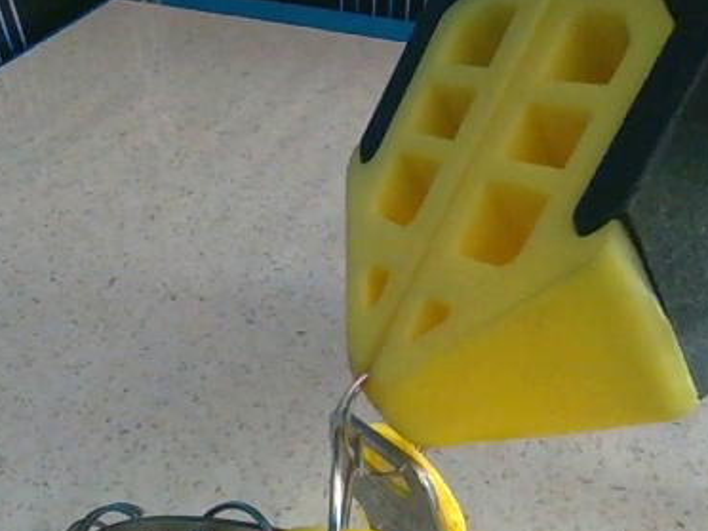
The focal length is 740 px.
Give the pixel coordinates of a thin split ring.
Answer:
[339,442]

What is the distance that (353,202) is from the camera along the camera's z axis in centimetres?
11.3

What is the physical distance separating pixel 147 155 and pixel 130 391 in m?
0.238

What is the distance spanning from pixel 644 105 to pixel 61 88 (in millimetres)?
659

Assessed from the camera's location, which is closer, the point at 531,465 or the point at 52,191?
the point at 531,465

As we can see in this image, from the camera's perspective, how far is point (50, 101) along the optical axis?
0.637 m

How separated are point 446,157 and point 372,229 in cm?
1.5

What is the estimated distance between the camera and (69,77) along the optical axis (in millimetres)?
671

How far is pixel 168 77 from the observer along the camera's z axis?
669mm

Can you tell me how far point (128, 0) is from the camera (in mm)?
809

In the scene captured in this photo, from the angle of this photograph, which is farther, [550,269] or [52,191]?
[52,191]

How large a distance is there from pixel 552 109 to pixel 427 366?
0.113ft

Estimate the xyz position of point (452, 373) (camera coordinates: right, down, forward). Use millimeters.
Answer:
(12, 13, 91)

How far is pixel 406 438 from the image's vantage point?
0.329 feet

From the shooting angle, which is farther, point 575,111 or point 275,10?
point 275,10

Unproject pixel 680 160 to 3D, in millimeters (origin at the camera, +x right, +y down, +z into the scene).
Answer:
(34, -11, 79)

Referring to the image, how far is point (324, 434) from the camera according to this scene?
36.8 centimetres

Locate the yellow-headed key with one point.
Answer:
(450, 514)

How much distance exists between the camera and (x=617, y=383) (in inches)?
3.54
